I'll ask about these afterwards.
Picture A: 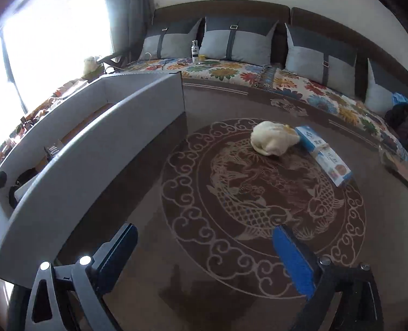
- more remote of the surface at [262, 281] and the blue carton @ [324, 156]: blue carton @ [324, 156]
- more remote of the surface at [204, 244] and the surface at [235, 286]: surface at [204, 244]
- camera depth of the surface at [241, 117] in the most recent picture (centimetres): 36
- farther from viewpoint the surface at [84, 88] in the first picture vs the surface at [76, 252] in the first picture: surface at [84, 88] in the first picture
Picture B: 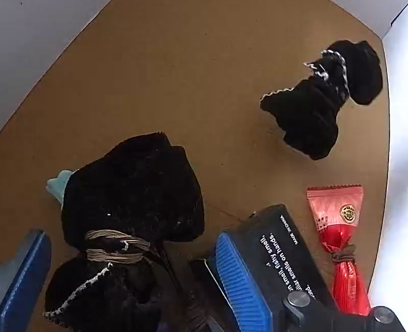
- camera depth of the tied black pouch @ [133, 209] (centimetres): 13
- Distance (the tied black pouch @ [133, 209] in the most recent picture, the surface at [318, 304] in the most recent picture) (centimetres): 9
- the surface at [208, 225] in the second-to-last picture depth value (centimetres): 19
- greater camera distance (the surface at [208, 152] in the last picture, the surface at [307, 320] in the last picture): surface at [208, 152] in the last picture
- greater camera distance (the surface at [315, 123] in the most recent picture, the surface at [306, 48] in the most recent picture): surface at [306, 48] in the most recent picture
